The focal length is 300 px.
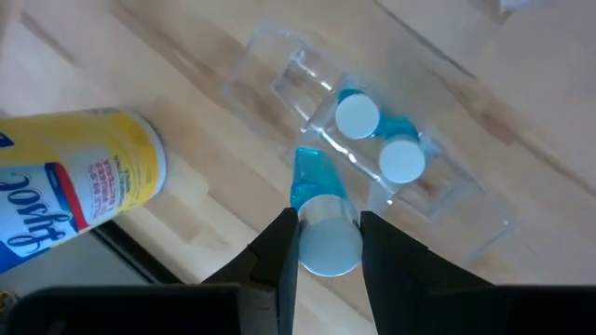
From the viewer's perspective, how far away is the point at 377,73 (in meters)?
0.257

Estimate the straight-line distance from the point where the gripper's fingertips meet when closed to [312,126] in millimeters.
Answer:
182

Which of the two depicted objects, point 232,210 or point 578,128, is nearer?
point 578,128

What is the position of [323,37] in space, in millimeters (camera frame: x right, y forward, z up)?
(20, 265, 118)

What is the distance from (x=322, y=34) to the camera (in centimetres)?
26.5

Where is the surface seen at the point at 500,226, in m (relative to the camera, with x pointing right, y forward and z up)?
(0.170, 0.254, -0.047)

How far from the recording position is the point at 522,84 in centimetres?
22.3

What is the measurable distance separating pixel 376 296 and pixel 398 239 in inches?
0.71

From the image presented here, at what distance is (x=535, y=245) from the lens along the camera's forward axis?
0.249 m

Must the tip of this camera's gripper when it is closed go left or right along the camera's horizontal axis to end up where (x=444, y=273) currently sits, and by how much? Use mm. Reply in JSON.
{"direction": "right", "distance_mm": 20}

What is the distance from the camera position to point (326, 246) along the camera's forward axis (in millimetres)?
95

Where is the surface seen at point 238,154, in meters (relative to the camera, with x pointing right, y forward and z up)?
(-0.061, 0.298, 0.017)

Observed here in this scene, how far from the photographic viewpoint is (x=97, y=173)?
24.5cm

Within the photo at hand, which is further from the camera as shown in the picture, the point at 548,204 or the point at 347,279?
the point at 347,279

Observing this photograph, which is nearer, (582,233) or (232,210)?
(582,233)

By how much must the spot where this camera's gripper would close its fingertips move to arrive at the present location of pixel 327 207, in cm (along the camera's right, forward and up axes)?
(-0.1, -0.8, 0.7)

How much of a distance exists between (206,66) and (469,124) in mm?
237

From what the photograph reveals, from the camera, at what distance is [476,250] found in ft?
0.875

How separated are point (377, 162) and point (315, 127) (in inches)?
2.57

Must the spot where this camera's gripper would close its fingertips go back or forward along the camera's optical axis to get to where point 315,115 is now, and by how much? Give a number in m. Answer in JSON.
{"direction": "forward", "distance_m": 0.170}

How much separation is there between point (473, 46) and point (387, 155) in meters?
0.126

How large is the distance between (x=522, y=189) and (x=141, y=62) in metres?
0.370

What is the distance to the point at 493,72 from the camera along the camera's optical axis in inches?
8.99

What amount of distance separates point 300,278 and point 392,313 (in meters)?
0.286

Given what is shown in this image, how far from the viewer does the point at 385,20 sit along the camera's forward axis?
0.805 feet
